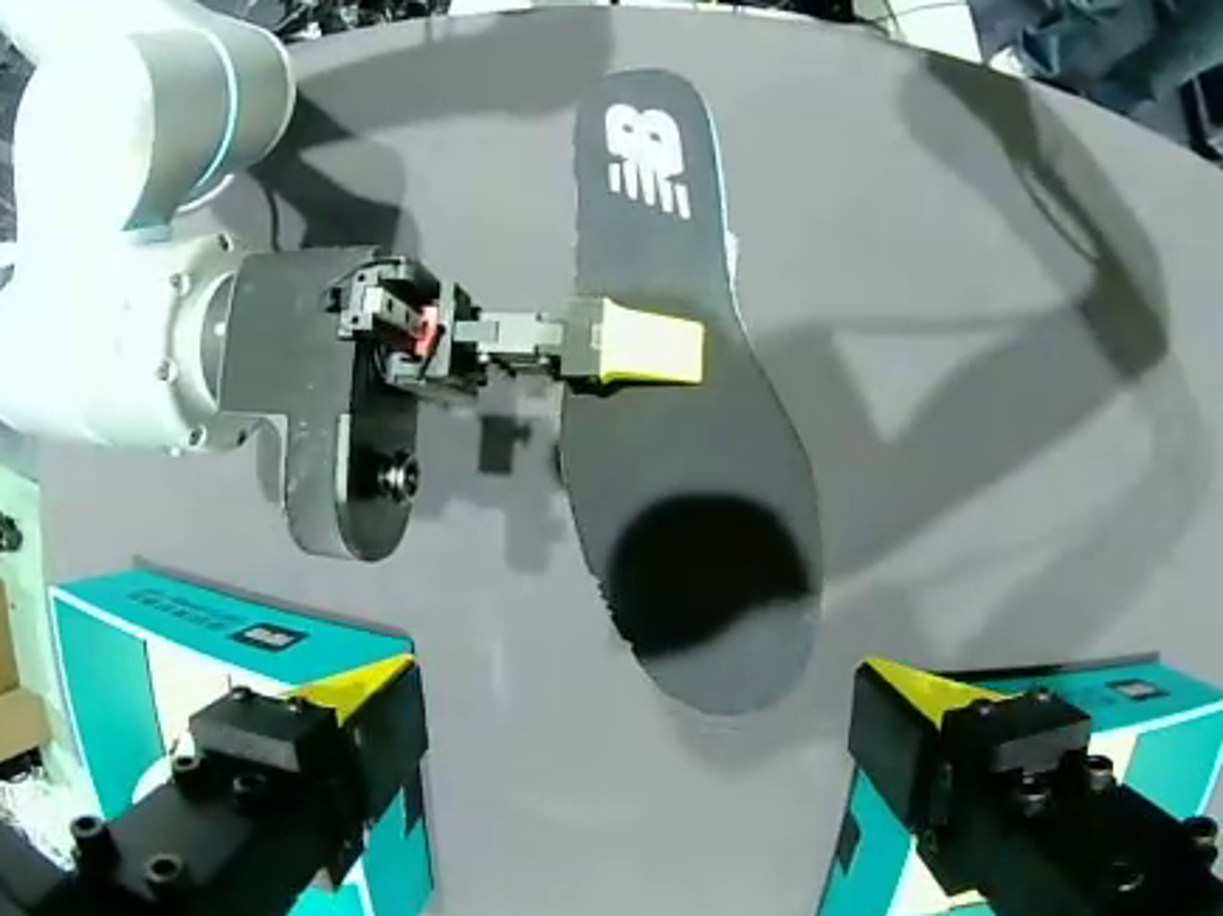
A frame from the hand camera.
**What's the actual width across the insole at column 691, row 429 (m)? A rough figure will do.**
~0.08 m

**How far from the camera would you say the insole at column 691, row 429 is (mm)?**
~212 mm

